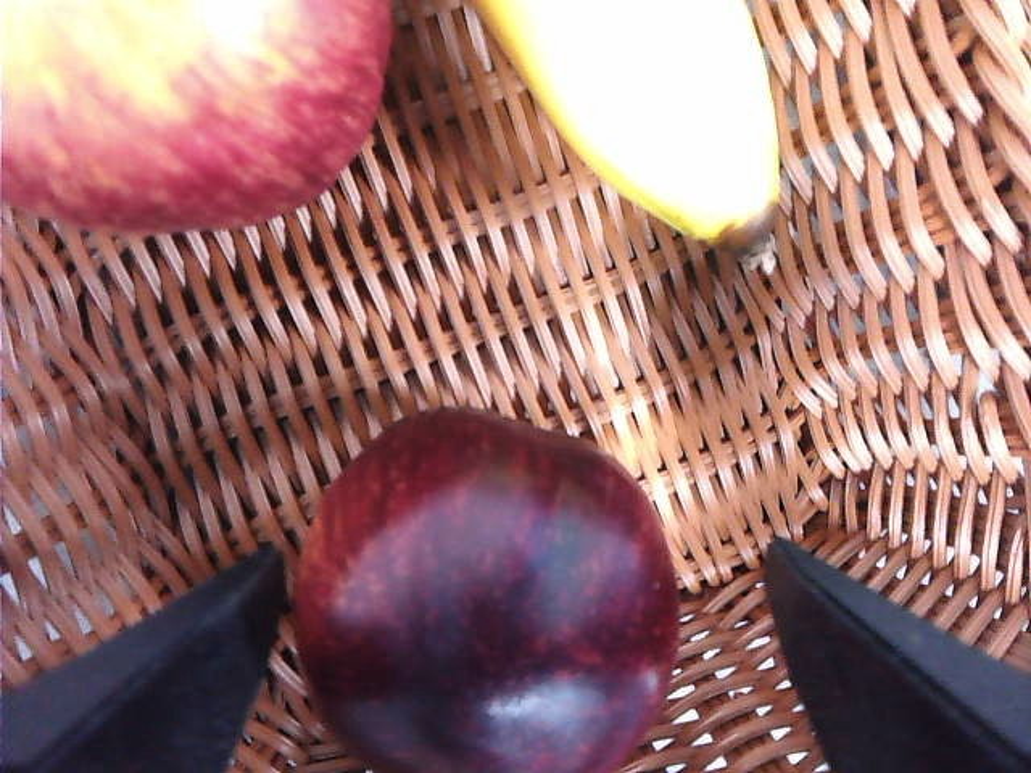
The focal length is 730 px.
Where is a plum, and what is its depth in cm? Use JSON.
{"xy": [485, 598], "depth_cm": 9.4}
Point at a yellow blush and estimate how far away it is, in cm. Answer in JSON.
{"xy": [179, 105], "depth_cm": 8.8}
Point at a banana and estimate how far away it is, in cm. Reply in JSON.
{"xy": [659, 97], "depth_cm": 11.2}
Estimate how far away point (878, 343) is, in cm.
13.7
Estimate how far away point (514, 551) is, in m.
0.097
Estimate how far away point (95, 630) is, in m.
0.132
